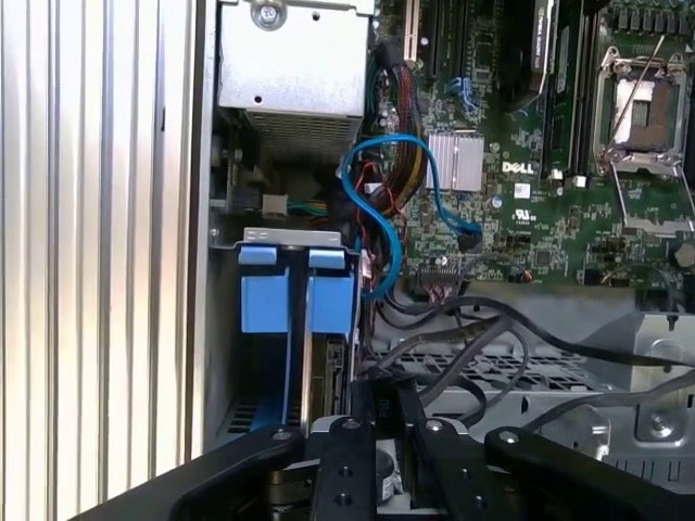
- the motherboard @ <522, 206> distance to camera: 35 cm
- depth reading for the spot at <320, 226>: 28 cm
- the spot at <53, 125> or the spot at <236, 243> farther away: the spot at <53, 125>
